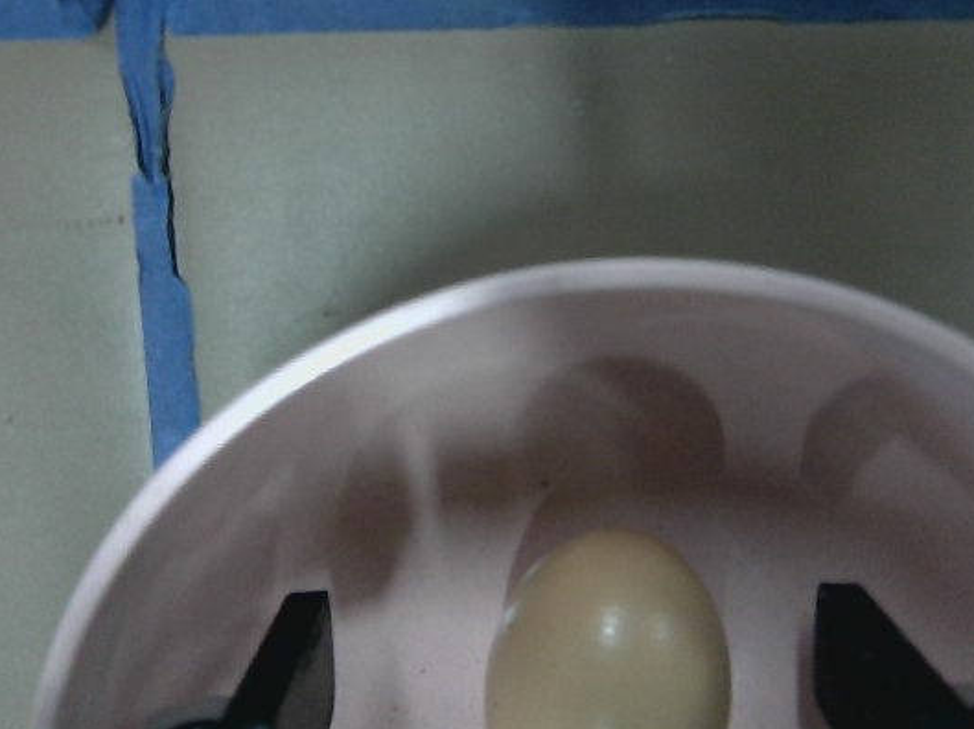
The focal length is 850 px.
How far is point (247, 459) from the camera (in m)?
0.11
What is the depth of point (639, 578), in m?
0.14
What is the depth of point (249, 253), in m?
0.16
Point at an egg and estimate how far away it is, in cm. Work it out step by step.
Pixel: (610, 658)
Edge pixels: (496, 639), (724, 639)
Apparent size = 724 - 496 = 228 px
True size ≈ 3.9 cm
Distance from the camera = focal length × true size / apparent size = 850 × 3.9 / 228 = 14.5 cm
